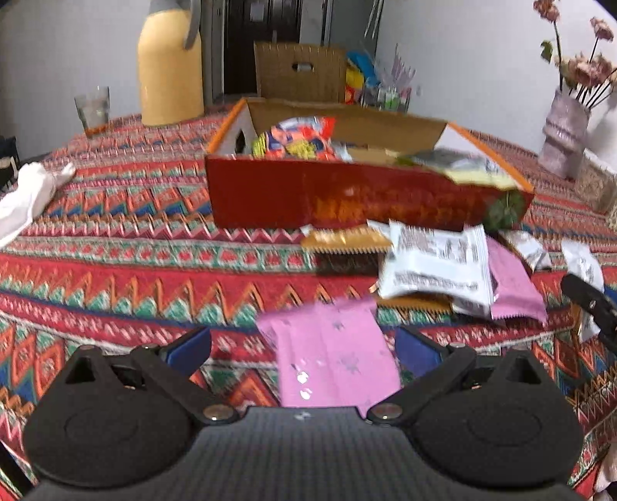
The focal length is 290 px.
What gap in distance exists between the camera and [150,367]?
0.248 feet

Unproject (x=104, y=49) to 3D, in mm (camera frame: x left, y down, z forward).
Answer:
(1879, -1968, 1668)

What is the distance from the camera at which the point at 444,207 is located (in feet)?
0.774

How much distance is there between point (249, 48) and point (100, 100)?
4335 millimetres

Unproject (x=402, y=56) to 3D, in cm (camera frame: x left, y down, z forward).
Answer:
(-77.8, -158.3, 176.5)

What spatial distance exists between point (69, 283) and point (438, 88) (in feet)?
6.112

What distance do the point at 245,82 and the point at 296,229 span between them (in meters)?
4.740

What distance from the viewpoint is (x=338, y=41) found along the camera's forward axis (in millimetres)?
2267

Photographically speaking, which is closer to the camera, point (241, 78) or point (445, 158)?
point (445, 158)

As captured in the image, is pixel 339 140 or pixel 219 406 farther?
pixel 339 140

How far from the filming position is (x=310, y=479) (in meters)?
0.039

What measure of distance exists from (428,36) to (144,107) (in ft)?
6.007

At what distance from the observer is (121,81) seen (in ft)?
6.393

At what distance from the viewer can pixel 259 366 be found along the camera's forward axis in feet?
0.510

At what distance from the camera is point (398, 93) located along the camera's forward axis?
6.095 ft

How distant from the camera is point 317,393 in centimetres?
12.5

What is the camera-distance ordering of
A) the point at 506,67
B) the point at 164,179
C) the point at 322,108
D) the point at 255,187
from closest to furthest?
the point at 255,187, the point at 164,179, the point at 322,108, the point at 506,67

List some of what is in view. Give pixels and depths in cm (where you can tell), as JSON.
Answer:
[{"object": "yellow thermos jug", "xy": [170, 66], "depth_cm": 41.0}, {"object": "pink packet", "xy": [332, 358], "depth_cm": 14.1}, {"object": "glass", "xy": [93, 110]}, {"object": "red cardboard box", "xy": [347, 197], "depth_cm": 22.6}, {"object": "white cloth", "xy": [27, 193]}]
